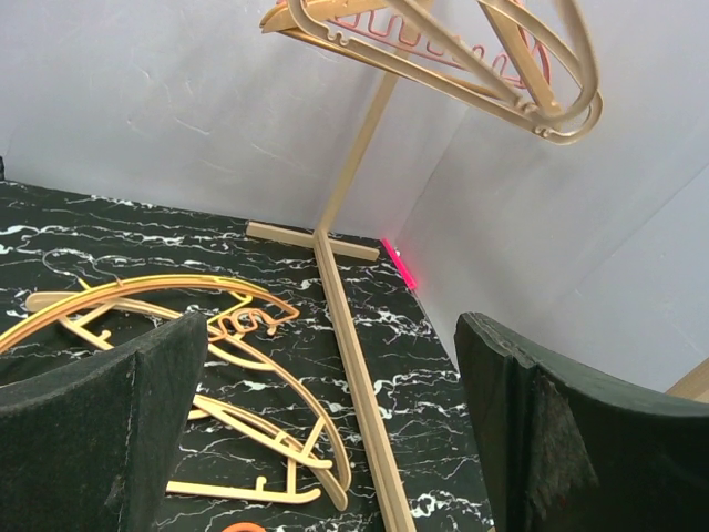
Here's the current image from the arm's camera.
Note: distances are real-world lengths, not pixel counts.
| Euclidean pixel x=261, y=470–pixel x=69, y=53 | 24.7 in |
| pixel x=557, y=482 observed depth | 3.2 in |
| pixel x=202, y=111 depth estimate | 28.2 in |
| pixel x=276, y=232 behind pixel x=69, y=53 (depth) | 7.7 in |
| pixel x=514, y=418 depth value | 4.0 in |
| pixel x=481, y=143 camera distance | 31.9 in |
